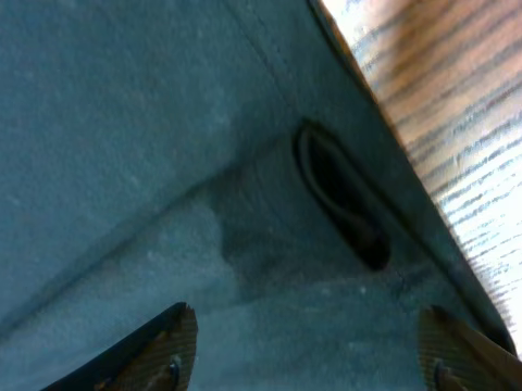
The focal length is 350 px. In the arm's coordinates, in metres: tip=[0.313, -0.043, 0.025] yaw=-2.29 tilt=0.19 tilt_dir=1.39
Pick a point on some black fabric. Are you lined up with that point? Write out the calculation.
Black fabric: at (140, 210)
Spot straight below the gripper: (321, 245)
Error right in the picture: about -0.069 m
Error up in the picture: about 0.006 m
Picture right, in the arm's axes = (cos(yaw), sin(yaw)) = (cos(-2.29), sin(-2.29)) = (-0.659, -0.752)
Picture up, in the arm's axes = (-sin(yaw), cos(yaw)) = (0.752, -0.659)
Move = error right * picture right + error up * picture up = -0.069 * (-0.659, -0.752) + 0.006 * (0.752, -0.659) = (0.050, 0.048) m
New position = tip + move = (0.313, -0.043) + (0.050, 0.048) = (0.363, 0.005) m
Distance to move = sqrt(0.050^2 + 0.048^2) = 0.069 m
Lined up (within 0.02 m)? 0.069 >= 0.02, so no
